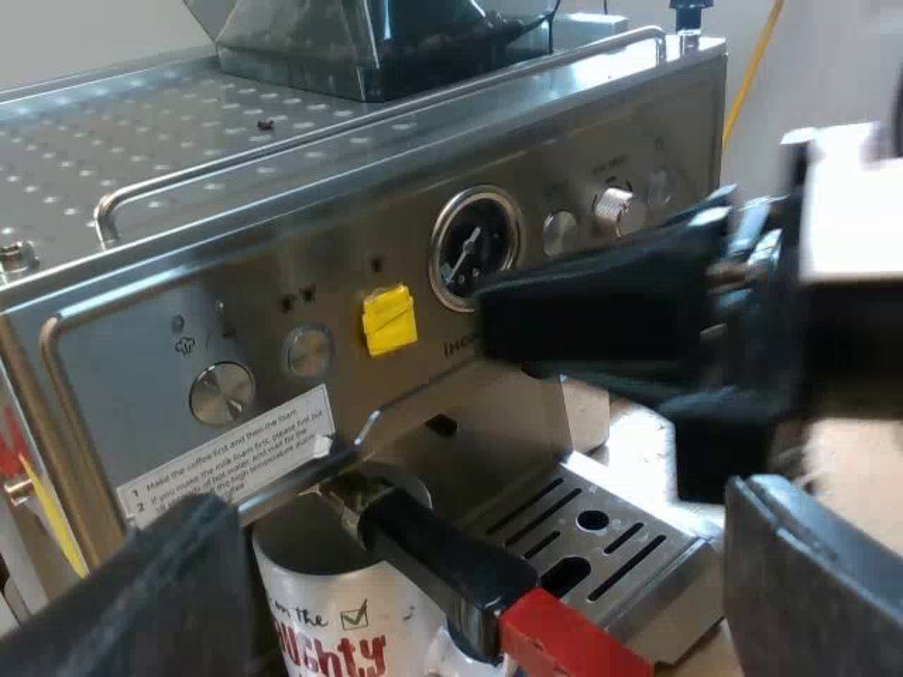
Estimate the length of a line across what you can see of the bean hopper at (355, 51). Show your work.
Real size ≈ 15.8 cm
Opposite edges: (217, 51), (552, 51)
Size in pixels = 552 - 217 = 335 px
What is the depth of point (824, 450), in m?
0.634
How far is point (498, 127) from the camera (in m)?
0.291
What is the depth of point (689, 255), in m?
0.219
